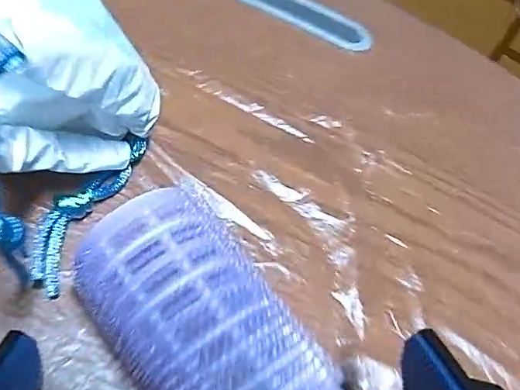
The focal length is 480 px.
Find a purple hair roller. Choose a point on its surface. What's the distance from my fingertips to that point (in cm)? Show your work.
Where the fingertips would meet: at (230, 344), depth ≈ 12.9 cm
Purple hair roller: at (223, 363), depth ≈ 9.8 cm
Forward = object depth − fingertip depth = 9.8 − 12.9 = -3.1 cm
Right of the fingertips ≈ -0.2 cm
Down from the fingertips ≈ -0.5 cm
Total distance = √(forward² + right² + down²) = √((-3.1)² + (-0.2)² + (-0.5)²) = 3.1 cm
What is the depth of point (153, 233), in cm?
10.9
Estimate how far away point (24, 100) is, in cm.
10.1
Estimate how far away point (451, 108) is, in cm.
22.7
